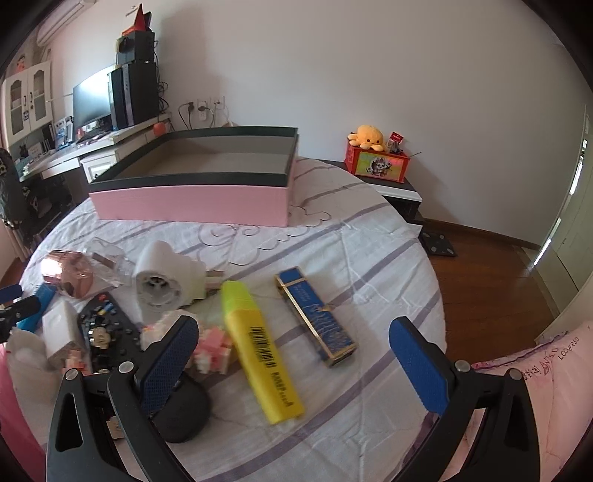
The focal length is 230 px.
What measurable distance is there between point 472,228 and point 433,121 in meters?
1.029

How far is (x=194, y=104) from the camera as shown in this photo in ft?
3.518

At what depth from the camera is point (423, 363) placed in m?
0.071

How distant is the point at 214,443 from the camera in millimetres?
90

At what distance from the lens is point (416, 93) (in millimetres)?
951

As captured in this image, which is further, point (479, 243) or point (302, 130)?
point (479, 243)

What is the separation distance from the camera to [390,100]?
1.013 metres

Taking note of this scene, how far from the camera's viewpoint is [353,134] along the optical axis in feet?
3.563

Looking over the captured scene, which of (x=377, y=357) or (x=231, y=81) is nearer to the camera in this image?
(x=377, y=357)

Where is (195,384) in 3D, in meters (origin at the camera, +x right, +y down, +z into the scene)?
(-0.056, 0.075, 0.108)

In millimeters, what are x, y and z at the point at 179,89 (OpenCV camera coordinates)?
(-684, -1004, 997)

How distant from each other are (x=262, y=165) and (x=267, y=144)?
71 millimetres

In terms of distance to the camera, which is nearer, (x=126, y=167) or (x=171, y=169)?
(x=126, y=167)

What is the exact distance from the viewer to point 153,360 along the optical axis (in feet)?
0.219

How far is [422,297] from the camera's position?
17.6cm

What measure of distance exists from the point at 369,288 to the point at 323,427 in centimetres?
11.6

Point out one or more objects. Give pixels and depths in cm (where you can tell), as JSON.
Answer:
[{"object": "open pink box", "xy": [192, 200], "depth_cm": 22.6}, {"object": "black remote", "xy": [108, 326], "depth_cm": 12.7}, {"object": "white round-nosed gadget", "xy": [163, 281]}, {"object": "slim blue-and-gold box", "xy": [318, 318], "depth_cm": 14.6}, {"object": "yellow highlighter", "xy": [259, 345], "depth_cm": 12.8}]

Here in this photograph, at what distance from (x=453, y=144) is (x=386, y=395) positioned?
164.0cm
